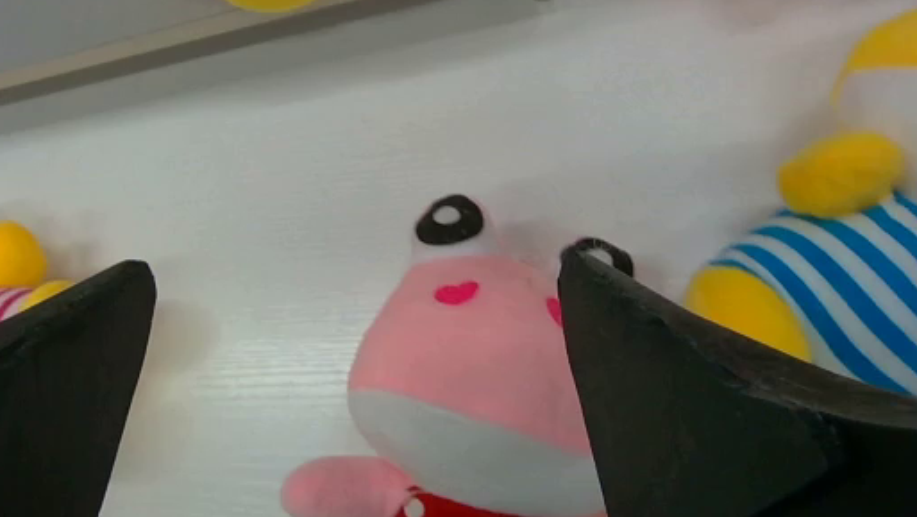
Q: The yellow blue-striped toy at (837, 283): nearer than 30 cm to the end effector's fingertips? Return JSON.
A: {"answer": true}
